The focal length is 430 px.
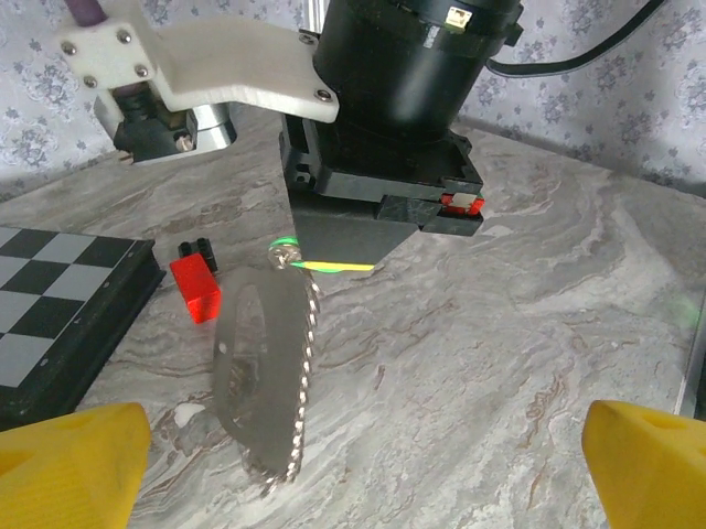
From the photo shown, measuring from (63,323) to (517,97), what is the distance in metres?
0.691

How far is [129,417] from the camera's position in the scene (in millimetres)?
87

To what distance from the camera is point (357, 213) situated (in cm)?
17.5

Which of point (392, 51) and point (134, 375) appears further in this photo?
point (134, 375)

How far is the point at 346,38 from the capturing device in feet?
0.435

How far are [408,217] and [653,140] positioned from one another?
2.101 ft

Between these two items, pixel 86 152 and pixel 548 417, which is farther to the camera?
pixel 86 152

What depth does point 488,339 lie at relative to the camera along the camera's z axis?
1.225 ft

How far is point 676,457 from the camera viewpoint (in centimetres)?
6.7

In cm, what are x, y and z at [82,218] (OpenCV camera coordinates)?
(-32.1, -5.4, 49.9)

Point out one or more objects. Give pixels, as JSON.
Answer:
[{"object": "chain", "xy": [306, 376]}]

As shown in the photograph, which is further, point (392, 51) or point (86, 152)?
point (86, 152)

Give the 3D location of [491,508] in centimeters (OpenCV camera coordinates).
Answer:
(8.5, 15.5, 27.3)

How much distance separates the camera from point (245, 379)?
0.342m

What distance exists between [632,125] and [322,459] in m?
0.629

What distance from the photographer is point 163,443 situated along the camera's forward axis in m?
0.302

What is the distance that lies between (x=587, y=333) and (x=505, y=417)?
0.122 metres

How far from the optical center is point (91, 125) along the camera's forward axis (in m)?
0.601
